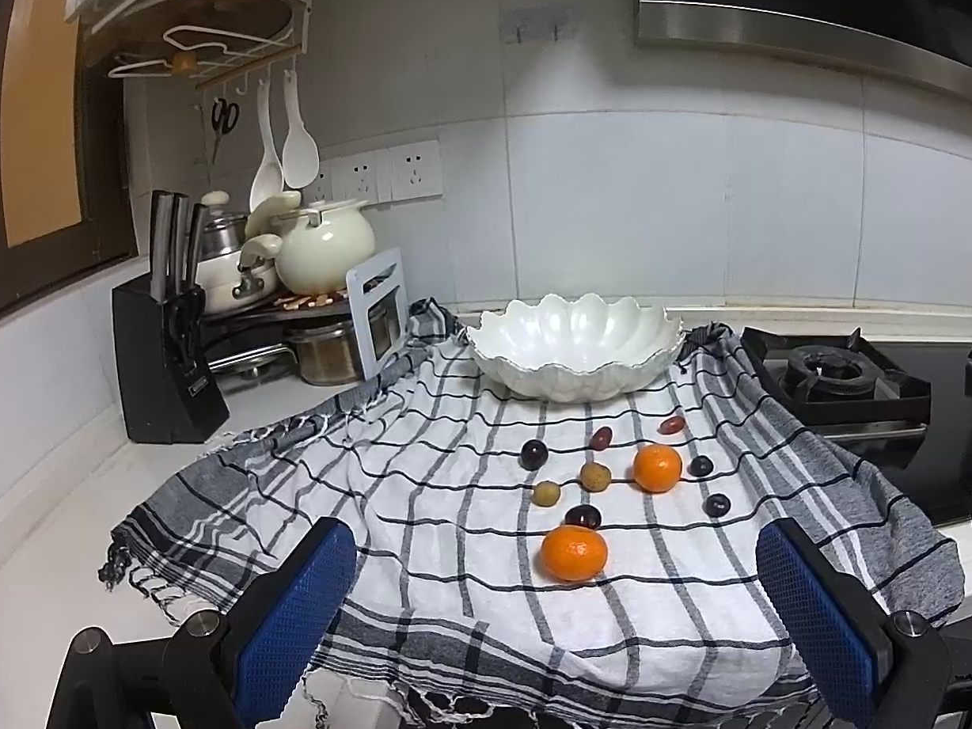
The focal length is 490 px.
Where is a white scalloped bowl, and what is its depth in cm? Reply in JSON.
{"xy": [590, 349], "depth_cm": 71.6}
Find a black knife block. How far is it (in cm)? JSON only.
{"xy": [172, 399], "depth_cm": 48.9}
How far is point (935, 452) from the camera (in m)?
0.414
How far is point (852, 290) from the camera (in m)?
0.733
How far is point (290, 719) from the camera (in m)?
0.214
